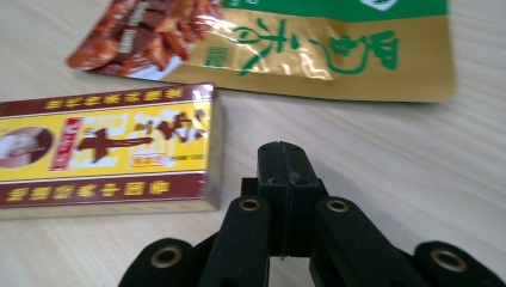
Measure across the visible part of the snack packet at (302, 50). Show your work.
Real size ≈ 22.8 cm
Opposite edges: (75, 50), (450, 50)
Size in the image = 450 − 75 = 375 px
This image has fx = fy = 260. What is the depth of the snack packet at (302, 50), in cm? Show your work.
Depth = focal length × real size / size in the image = 260 × 22.8 / 375 = 15.8 cm
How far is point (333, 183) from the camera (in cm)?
12.1
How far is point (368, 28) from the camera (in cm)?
15.2
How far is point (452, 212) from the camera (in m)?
0.108
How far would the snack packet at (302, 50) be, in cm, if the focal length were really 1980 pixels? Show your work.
Depth = focal length × real size / size in the image = 1980 × 22.8 / 375 = 120.4 cm
